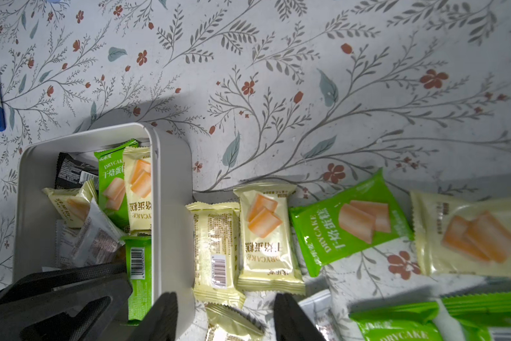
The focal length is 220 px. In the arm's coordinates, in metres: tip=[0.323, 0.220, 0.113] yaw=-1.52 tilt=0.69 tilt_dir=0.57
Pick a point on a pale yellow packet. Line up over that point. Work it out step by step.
Pale yellow packet: at (270, 272)
Going straight down, the gripper lands at: (270, 260)
Gap right in the image: about 0.000 m
Gap up in the image: about -0.009 m
Image right, in the arm's axes = (cos(yaw), sin(yaw)) = (cos(-1.52), sin(-1.52)) = (0.051, -0.999)
Image up, in the arm's axes = (-sin(yaw), cos(yaw)) = (0.999, 0.051)
Move = gap right * image right + gap up * image up = 0.000 * (0.051, -0.999) + (-0.009) * (0.999, 0.051) = (-0.009, 0.000) m
Goal = tip + move = (0.323, 0.220) + (-0.009, 0.000) = (0.314, 0.220) m
Distance to move = sqrt((-0.009)^2 + 0.000^2) = 0.009 m
Already lined up (within 0.02 m)? 0.009 < 0.02, so yes
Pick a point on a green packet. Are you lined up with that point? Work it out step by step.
Green packet: at (355, 221)
Going straight down, the gripper lands at: (270, 260)
Gap right in the image: about 0.062 m
Gap up in the image: about 0.032 m
Image right, in the arm's axes = (cos(yaw), sin(yaw)) = (cos(-1.52), sin(-1.52)) = (0.051, -0.999)
Image up, in the arm's axes = (-sin(yaw), cos(yaw)) = (0.999, 0.051)
Move = gap right * image right + gap up * image up = 0.062 * (0.051, -0.999) + 0.032 * (0.999, 0.051) = (0.035, -0.060) m
Goal = tip + move = (0.323, 0.220) + (0.035, -0.060) = (0.358, 0.160) m
Distance to move = sqrt(0.035^2 + (-0.060)^2) = 0.069 m
Lined up (within 0.02 m)? 0.069 >= 0.02, so no
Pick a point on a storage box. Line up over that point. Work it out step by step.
Storage box: at (171, 154)
Going straight down, the gripper lands at: (270, 260)
Gap right in the image: about -0.083 m
Gap up in the image: about 0.083 m
Image right, in the arm's axes = (cos(yaw), sin(yaw)) = (cos(-1.52), sin(-1.52)) = (0.051, -0.999)
Image up, in the arm's axes = (-sin(yaw), cos(yaw)) = (0.999, 0.051)
Move = gap right * image right + gap up * image up = -0.083 * (0.051, -0.999) + 0.083 * (0.999, 0.051) = (0.079, 0.087) m
Goal = tip + move = (0.323, 0.220) + (0.079, 0.087) = (0.402, 0.307) m
Distance to move = sqrt(0.079^2 + 0.087^2) = 0.118 m
Already lined up (within 0.02 m)? 0.118 >= 0.02, so no
